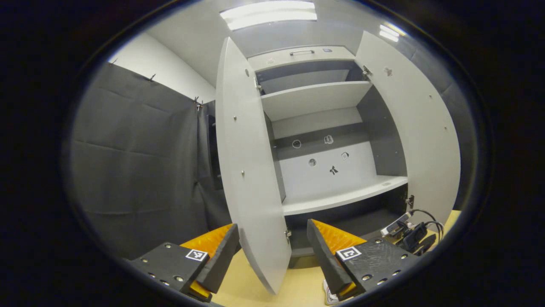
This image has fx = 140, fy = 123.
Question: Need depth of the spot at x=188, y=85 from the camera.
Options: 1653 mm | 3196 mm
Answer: 1653 mm

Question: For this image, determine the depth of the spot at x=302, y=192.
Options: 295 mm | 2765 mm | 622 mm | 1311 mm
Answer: 622 mm

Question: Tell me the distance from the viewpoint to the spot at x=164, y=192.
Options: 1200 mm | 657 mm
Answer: 657 mm

